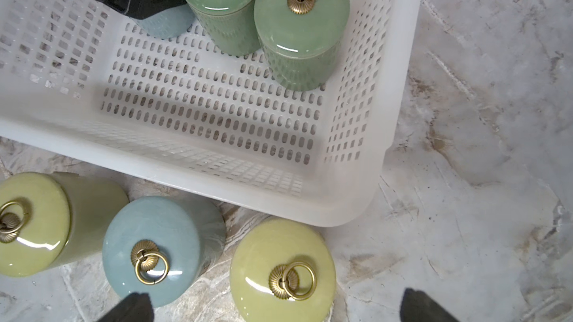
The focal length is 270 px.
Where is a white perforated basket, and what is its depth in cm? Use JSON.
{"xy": [169, 111], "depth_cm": 30.6}
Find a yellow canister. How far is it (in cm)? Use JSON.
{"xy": [47, 217], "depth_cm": 20.9}
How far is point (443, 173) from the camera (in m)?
0.281
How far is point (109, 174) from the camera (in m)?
0.307
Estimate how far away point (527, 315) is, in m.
0.259
